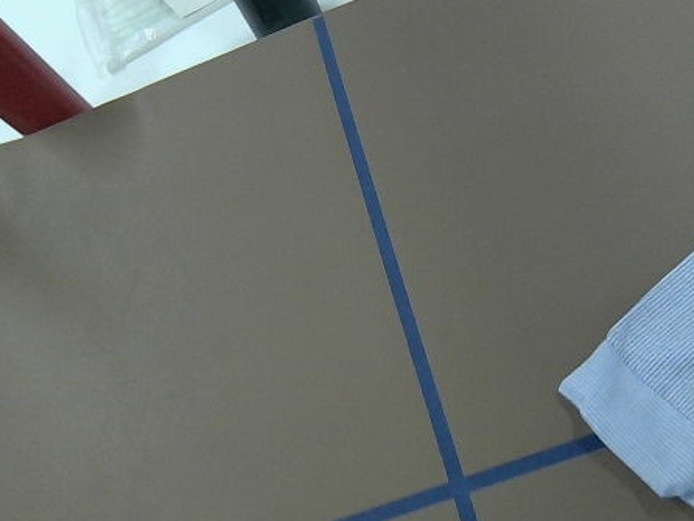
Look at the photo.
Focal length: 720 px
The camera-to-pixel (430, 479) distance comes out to 18 in.
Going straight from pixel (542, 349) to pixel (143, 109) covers 16 in.
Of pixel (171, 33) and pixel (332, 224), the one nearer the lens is pixel (332, 224).
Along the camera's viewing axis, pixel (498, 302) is 20 in out.
